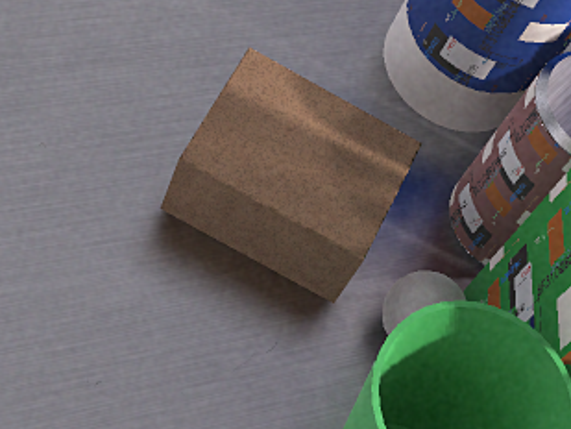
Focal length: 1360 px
The box @ (291, 176) appears at a camera distance of 65 cm.
Judging by eye, the cup @ (453, 428) is 64 cm from the camera.
The image puts pixel (329, 355) at a depth of 67 cm.
Looking through the camera, pixel (496, 281) is about 66 cm away.
The camera's distance to pixel (368, 130) comes out to 67 cm.
Seen from the camera, pixel (503, 337) lies at a depth of 58 cm.
Between the cup @ (453, 428) and the box @ (291, 176), the distance is 14 cm.
